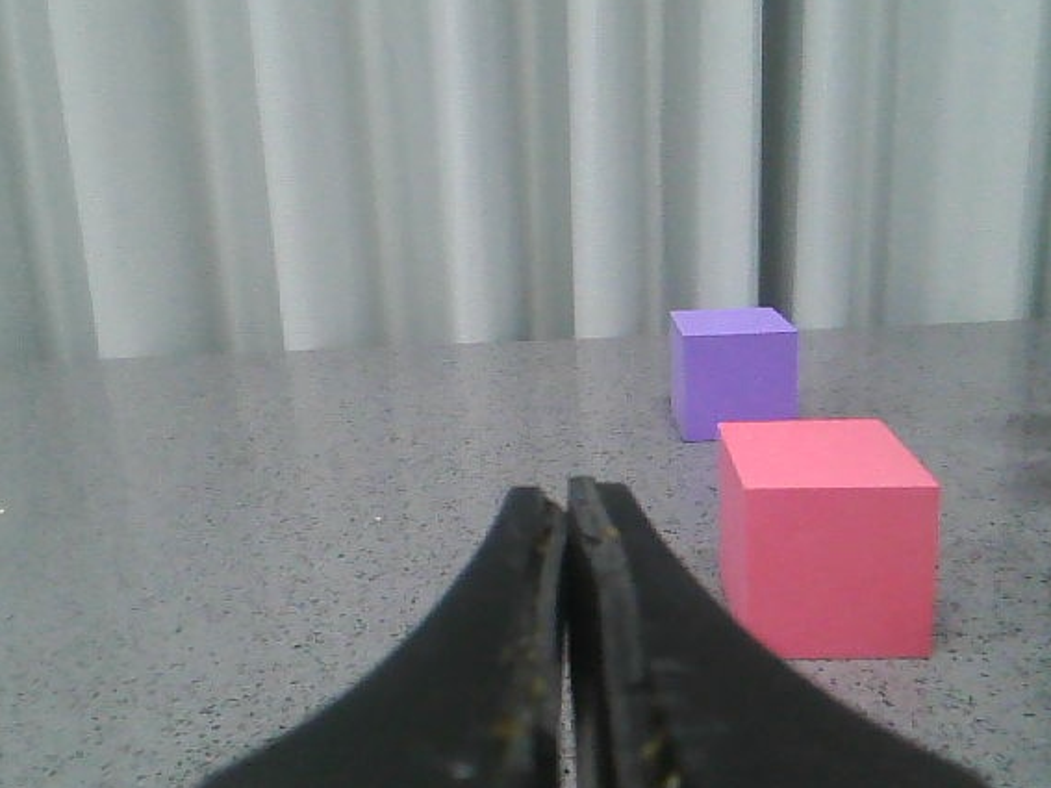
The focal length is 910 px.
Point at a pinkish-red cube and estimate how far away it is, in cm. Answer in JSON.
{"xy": [831, 508], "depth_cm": 28.6}
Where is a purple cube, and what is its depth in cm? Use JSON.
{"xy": [733, 356], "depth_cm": 48.1}
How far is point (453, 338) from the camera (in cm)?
74.2
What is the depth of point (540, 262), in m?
0.745
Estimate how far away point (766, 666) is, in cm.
7.3
